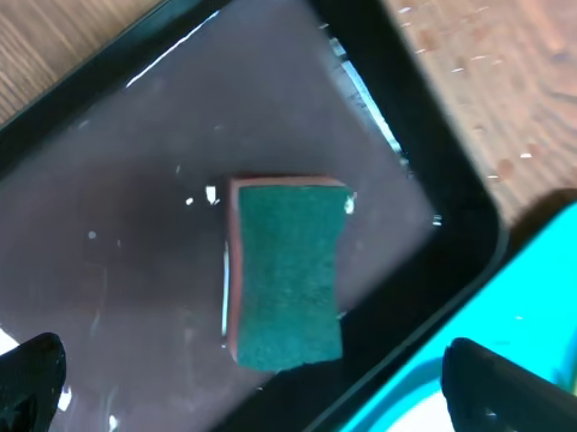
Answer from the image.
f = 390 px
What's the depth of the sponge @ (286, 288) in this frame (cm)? About 18.6 cm
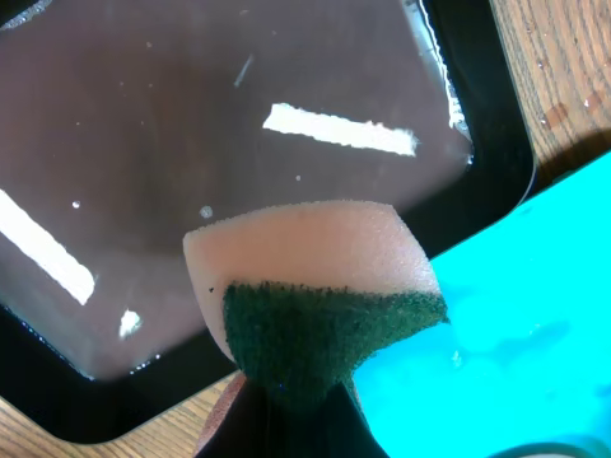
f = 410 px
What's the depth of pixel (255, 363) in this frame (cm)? About 7.4 cm
